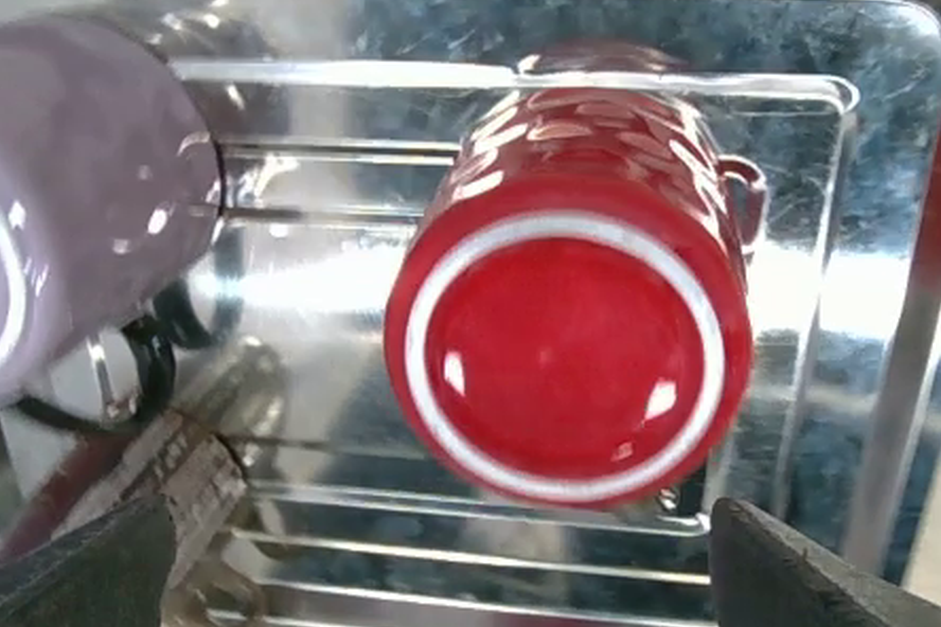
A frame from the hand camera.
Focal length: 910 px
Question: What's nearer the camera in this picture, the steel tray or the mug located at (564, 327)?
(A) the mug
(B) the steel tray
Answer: (A)

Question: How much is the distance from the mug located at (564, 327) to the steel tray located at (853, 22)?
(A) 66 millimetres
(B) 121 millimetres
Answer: (B)

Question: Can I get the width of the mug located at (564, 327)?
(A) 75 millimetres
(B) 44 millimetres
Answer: (A)

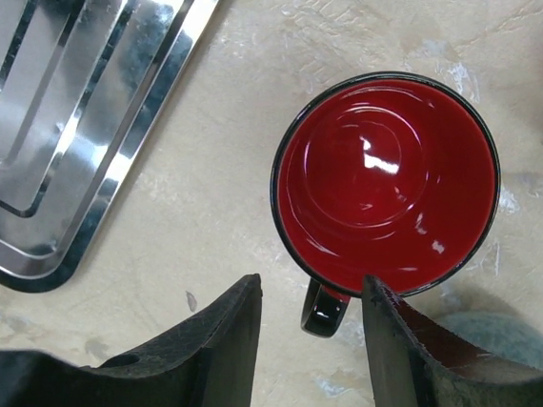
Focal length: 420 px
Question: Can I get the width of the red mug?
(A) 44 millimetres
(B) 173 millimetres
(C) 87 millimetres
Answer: (C)

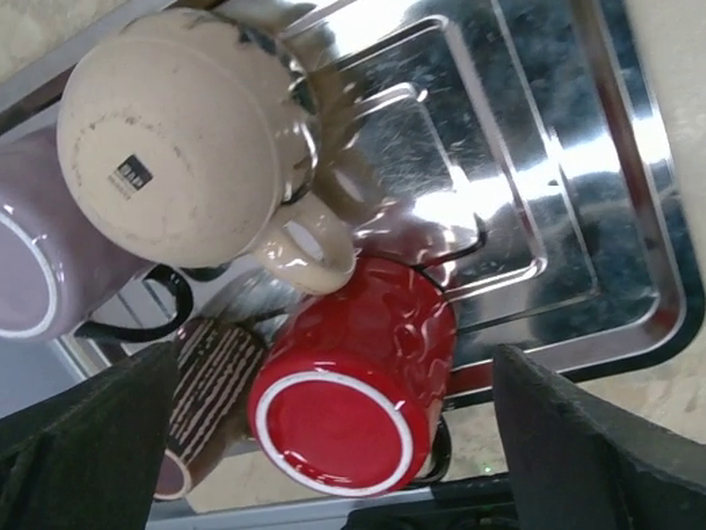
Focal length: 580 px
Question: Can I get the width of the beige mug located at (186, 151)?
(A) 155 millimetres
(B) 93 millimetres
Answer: (B)

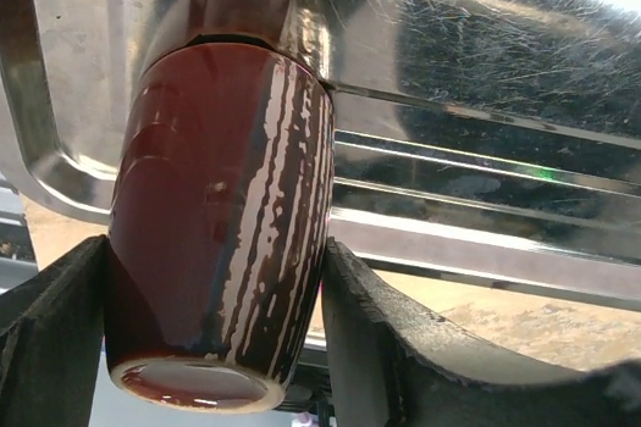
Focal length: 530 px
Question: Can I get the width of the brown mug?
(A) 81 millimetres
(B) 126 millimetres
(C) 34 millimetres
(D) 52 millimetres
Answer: (D)

